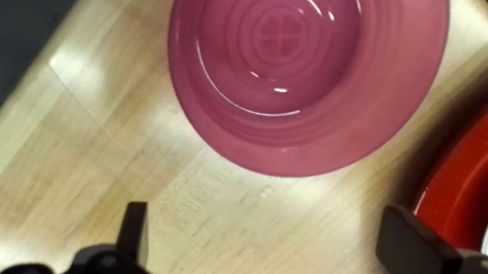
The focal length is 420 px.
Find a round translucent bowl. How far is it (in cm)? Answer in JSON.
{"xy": [300, 58], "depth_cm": 22.3}
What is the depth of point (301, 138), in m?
0.221
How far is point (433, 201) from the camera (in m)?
0.244
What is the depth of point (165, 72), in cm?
22.0
